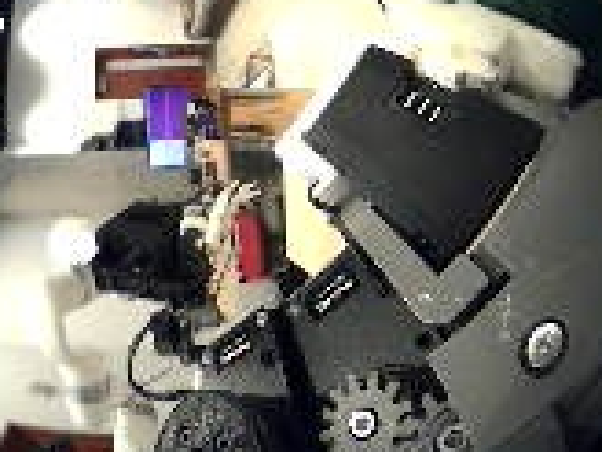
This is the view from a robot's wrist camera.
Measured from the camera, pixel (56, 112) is two hundred seventy centimetres away.
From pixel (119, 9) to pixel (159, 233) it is four hundred sixty-five centimetres.
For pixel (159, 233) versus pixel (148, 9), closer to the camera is pixel (159, 233).
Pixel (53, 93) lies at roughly two hundred fifty-seven centimetres from the camera.
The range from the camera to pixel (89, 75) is two hundred eighty centimetres.
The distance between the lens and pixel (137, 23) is two hundred ninety-two centimetres.
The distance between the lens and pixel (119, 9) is two hundred sixty-six centimetres.
